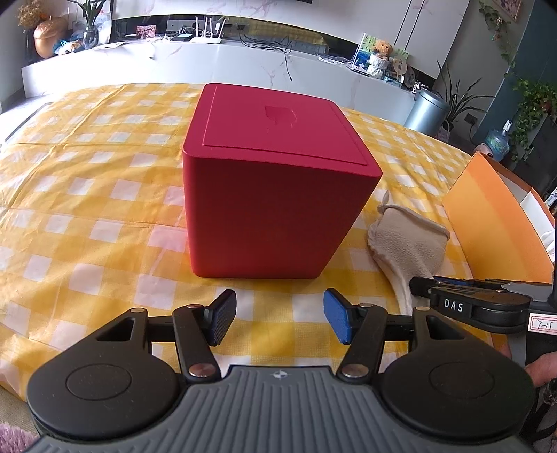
The spot at [397, 56] sits 1.41 meters from the camera.
The range from the camera to the spot at [310, 33] is 1.40 meters.
The vector from the spot at [337, 309] to the spot at [397, 56] has a length of 2.01 meters.
Seen from the camera, the spot at [281, 117] lies at a depth of 0.16 meters.
The range from the camera to the spot at [418, 73] is 1.53 meters.
